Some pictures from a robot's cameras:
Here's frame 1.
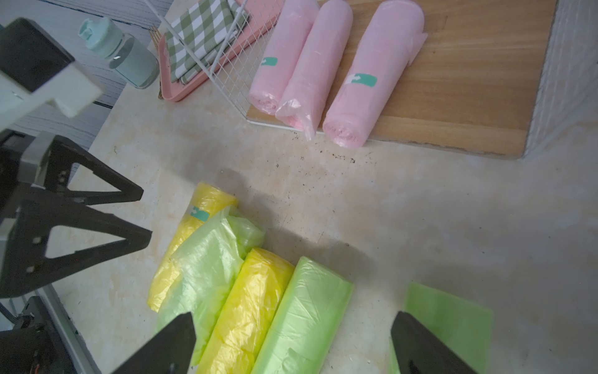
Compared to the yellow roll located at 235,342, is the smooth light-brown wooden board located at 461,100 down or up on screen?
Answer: Up.
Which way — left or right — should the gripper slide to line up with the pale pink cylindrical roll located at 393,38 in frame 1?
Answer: Right.
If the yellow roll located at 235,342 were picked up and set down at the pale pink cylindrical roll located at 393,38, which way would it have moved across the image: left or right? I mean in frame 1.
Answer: Right.
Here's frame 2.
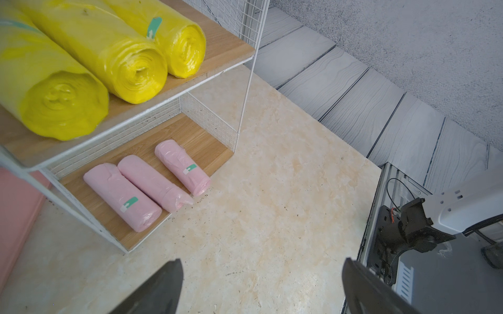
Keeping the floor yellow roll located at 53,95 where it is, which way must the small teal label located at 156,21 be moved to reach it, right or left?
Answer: Left.
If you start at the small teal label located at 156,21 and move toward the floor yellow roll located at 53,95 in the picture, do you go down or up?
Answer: Down.
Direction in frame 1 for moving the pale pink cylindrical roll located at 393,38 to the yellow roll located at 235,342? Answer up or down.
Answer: Down.
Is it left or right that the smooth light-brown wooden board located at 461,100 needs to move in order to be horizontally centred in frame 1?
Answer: Left.
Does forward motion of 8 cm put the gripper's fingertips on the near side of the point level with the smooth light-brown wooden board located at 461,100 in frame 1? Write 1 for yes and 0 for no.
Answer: 1
